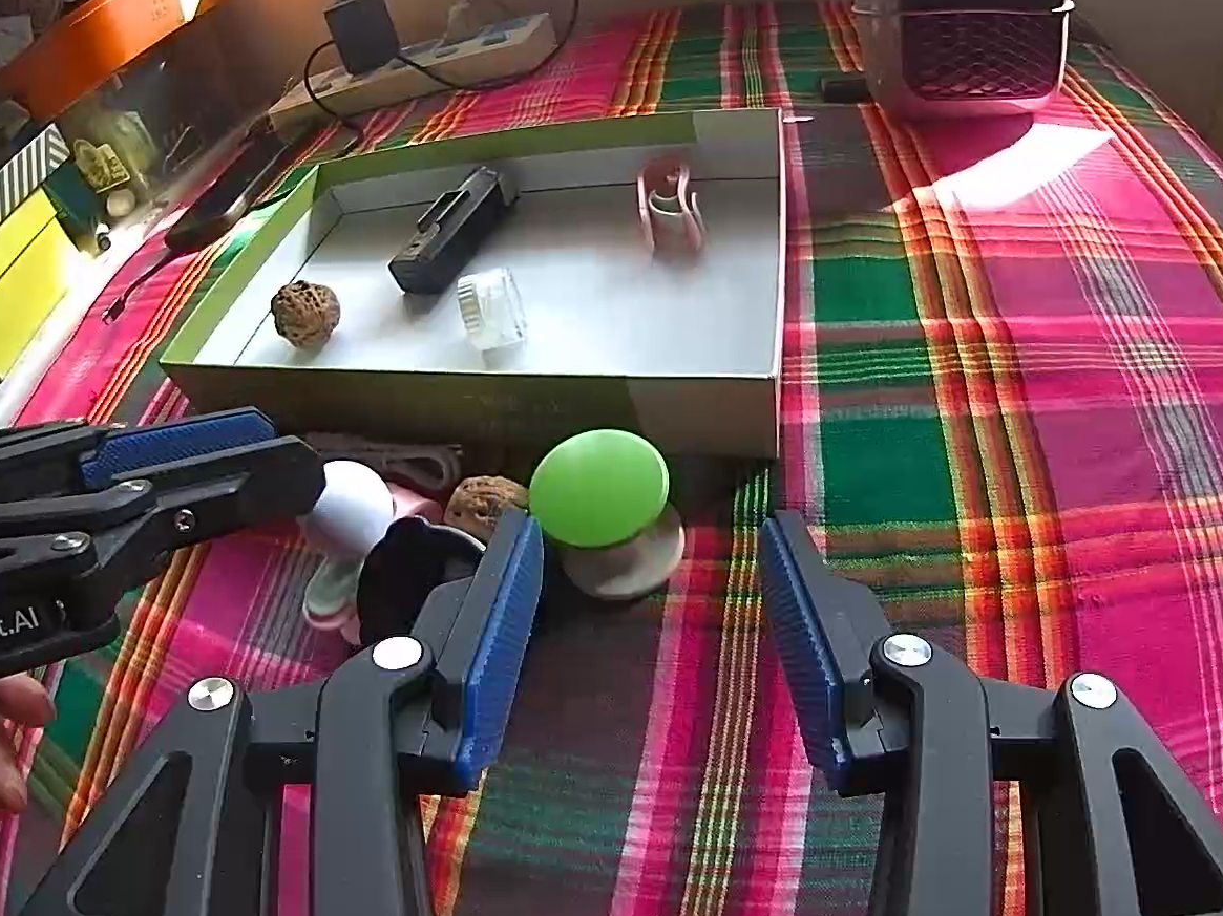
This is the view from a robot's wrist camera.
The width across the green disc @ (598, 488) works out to 3.3cm.
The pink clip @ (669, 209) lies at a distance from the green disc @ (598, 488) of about 13.8cm.
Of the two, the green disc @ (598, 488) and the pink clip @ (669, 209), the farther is the pink clip.
